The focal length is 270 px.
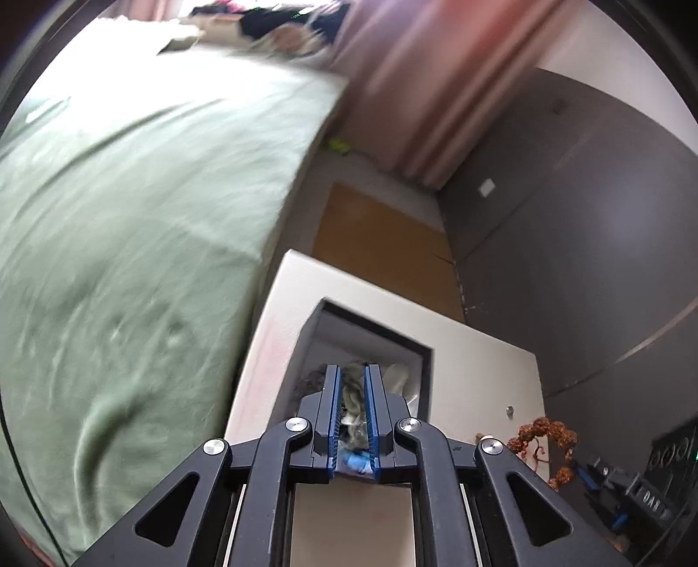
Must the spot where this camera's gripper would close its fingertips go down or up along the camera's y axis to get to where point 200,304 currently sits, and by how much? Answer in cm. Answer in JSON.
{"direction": "up", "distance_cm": 3.4}

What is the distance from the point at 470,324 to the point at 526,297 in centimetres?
28.3

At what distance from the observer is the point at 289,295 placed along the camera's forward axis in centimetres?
25.2

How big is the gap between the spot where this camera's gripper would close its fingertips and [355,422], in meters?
0.07

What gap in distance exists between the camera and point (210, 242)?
9.51 inches

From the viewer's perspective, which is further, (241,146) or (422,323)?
(241,146)

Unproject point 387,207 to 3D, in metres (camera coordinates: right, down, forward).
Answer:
(0.177, -0.472, 1.263)

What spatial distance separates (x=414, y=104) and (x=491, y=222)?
0.73m

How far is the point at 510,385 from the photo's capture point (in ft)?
1.08

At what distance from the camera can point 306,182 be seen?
1.11 m

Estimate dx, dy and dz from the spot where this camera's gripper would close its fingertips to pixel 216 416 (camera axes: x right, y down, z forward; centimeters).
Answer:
(-10.4, 5.3, 4.7)

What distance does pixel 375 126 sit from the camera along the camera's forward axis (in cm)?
124.1

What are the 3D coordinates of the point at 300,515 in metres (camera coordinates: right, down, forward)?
(-0.038, 0.159, 0.153)

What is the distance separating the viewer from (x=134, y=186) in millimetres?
227

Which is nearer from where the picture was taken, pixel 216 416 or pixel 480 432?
pixel 216 416

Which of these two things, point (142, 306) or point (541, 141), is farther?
point (541, 141)

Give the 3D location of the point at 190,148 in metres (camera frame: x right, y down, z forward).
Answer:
(-0.242, -0.233, 0.302)

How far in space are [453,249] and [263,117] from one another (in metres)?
1.11

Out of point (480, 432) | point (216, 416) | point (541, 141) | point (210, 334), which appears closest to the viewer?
point (216, 416)

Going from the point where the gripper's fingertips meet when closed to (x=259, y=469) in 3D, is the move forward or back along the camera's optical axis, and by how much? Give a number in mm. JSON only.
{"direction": "back", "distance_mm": 74}

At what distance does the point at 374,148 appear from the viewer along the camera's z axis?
1.36 m

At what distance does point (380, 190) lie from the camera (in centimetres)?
133.6

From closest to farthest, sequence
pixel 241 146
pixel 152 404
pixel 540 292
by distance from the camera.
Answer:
pixel 152 404
pixel 241 146
pixel 540 292

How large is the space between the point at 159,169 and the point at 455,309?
1.09m

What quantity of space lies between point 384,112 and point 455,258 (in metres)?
0.87

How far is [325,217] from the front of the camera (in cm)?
103.2

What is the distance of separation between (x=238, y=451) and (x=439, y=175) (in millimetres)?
1700
